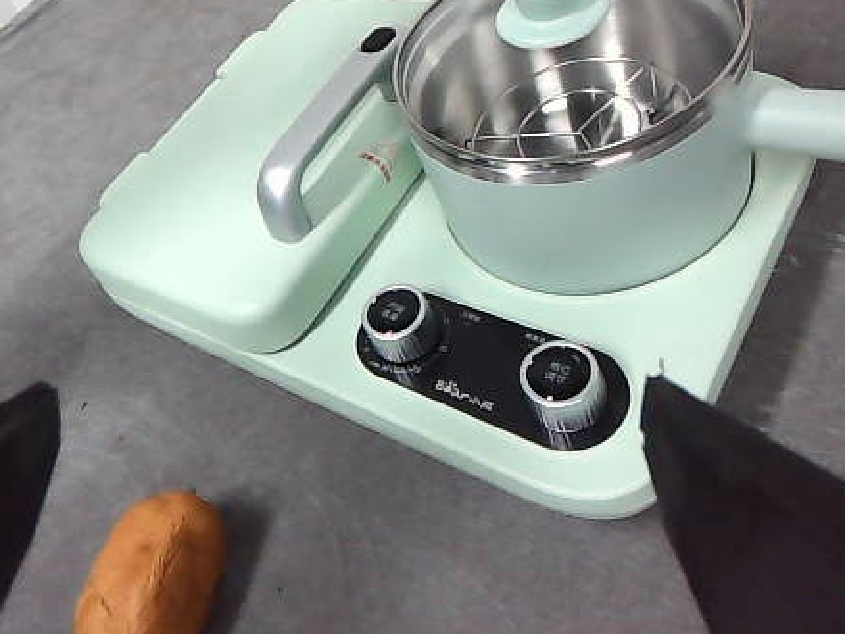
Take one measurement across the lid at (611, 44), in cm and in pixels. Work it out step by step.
True span ≈ 15.4 cm
Edges: (404, 106), (750, 3)
Apparent span = √((750 − 404)² + (106 − 3)²) = 361 px
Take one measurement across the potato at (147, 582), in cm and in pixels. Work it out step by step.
True span ≈ 5.8 cm
Edges: (94, 564), (210, 603)
Apparent span = √((210 − 94)² + (603 − 564)²) = 122 px
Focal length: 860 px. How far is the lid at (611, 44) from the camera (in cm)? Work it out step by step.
Depth = focal length × true span ÷ apparent span = 860 × 15.4 ÷ 361 = 36.7 cm
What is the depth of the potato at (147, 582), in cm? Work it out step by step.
Depth = focal length × true span ÷ apparent span = 860 × 5.8 ÷ 122 = 40.9 cm
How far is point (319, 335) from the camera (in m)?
0.44
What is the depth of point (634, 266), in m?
0.39
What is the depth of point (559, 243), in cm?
38.2
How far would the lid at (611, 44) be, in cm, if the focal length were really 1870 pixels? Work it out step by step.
Depth = focal length × true span ÷ apparent span = 1870 × 15.4 ÷ 361 = 79.8 cm
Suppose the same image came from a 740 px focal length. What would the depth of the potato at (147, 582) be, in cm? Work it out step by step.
Depth = focal length × true span ÷ apparent span = 740 × 5.8 ÷ 122 = 35.2 cm
